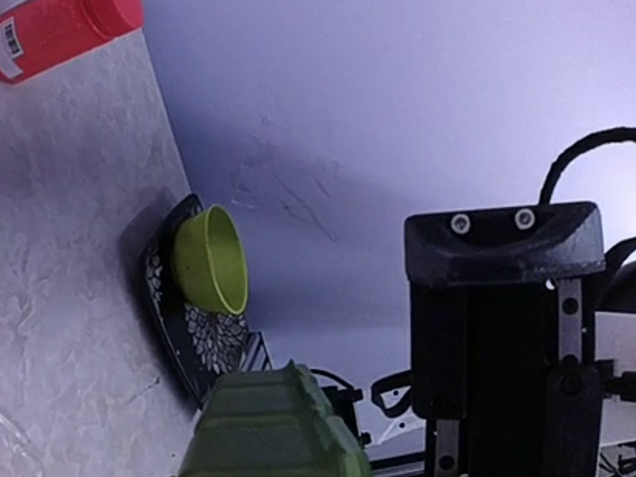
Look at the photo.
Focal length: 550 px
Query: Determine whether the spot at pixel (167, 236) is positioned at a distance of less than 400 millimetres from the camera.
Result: nope
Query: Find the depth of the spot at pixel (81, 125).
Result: 429 millimetres
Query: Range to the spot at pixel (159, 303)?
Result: 473 millimetres
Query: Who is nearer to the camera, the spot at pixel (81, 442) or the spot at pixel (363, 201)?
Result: the spot at pixel (81, 442)
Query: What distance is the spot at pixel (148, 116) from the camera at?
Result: 585 millimetres
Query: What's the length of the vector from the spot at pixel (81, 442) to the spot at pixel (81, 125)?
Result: 261 millimetres
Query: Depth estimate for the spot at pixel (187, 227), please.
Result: 517 millimetres
